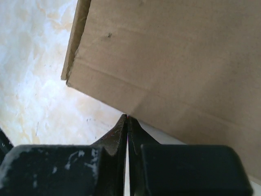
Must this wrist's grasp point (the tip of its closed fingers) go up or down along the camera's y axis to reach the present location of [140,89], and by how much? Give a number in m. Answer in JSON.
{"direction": "up", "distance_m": 0.028}

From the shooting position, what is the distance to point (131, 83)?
0.425ft

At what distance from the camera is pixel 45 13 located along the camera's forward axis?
0.192 metres

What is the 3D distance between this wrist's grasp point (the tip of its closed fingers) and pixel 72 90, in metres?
0.077

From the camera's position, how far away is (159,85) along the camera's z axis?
0.124m

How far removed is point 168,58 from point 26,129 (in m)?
0.216

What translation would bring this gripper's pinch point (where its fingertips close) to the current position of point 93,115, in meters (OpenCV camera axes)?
(-0.036, -0.003, 0.024)

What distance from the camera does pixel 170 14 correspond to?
12.0cm

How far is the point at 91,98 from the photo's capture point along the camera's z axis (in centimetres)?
17.3

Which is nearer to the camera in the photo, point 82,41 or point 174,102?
point 174,102

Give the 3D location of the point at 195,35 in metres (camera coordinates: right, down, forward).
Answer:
(0.048, -0.047, 0.116)

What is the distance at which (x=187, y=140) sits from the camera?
0.115m

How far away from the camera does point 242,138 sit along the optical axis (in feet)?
0.348

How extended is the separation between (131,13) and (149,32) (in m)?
0.022

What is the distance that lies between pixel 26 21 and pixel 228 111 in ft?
0.825

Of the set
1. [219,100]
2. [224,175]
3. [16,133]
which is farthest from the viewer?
[16,133]

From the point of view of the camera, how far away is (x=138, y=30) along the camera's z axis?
0.419ft

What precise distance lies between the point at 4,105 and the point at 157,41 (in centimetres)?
25.0

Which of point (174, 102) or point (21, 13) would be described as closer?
point (174, 102)

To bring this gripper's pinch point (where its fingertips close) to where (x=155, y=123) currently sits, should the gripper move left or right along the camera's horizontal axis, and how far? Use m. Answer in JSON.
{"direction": "right", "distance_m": 0.023}

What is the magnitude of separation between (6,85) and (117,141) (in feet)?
0.771

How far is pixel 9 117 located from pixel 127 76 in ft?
0.699

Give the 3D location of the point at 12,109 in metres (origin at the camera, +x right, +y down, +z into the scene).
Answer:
(-0.174, 0.015, 0.233)

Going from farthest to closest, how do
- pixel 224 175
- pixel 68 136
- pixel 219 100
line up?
pixel 68 136 > pixel 219 100 > pixel 224 175

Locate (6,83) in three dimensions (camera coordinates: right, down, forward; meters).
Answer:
(-0.185, -0.023, 0.235)

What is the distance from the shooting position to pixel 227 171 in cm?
3.2

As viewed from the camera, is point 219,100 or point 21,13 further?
point 21,13
